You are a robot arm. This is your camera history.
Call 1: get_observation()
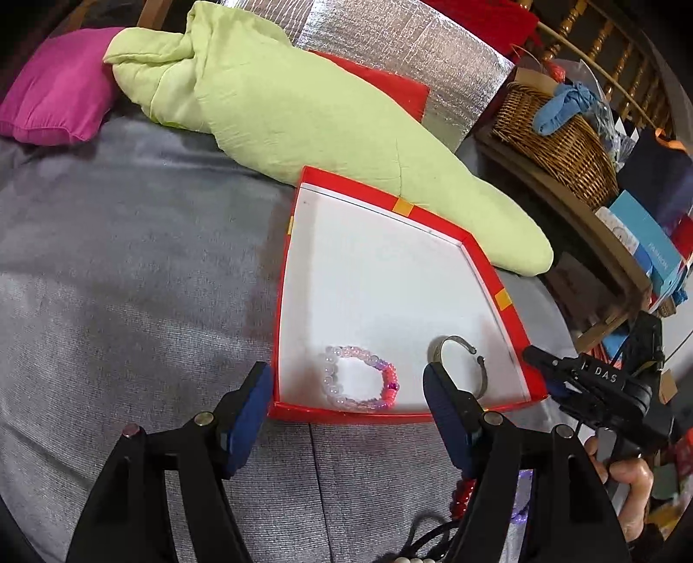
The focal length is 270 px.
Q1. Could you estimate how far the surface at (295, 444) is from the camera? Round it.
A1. About 13 cm.

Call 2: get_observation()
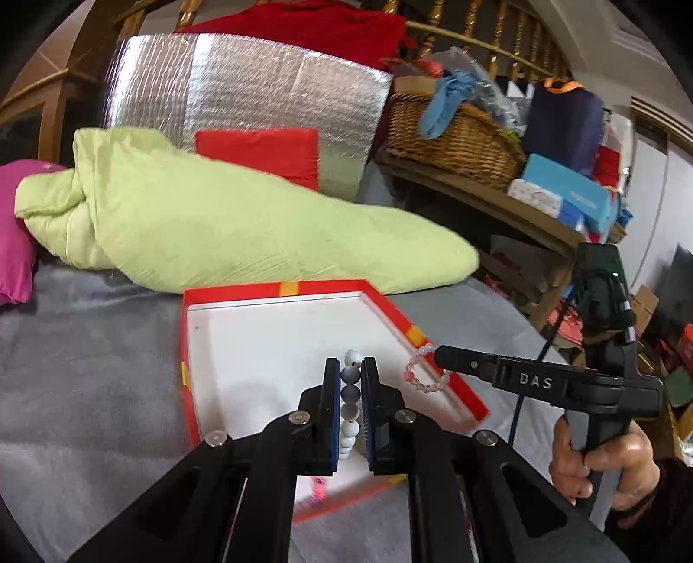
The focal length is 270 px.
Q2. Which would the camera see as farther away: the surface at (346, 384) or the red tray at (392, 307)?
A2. The red tray at (392, 307).

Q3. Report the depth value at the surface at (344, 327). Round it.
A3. About 34 cm.

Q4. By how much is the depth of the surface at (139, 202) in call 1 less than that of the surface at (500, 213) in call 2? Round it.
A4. 39 cm.

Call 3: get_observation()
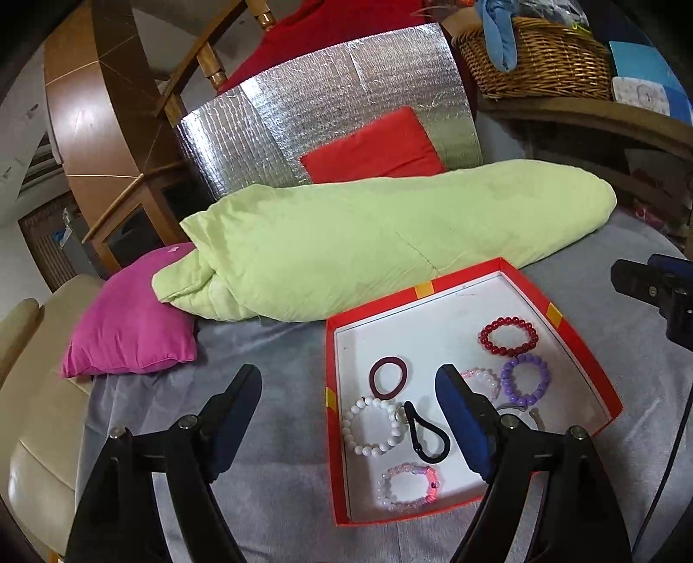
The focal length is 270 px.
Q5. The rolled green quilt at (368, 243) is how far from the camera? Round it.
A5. About 34 cm.

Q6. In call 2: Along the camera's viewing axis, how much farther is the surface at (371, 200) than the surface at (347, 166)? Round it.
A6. About 18 cm.

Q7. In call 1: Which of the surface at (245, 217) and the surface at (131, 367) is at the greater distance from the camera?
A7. The surface at (245, 217).

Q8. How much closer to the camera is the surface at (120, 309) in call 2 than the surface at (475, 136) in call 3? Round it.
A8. 47 cm.

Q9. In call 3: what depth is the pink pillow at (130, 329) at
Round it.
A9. About 40 cm.

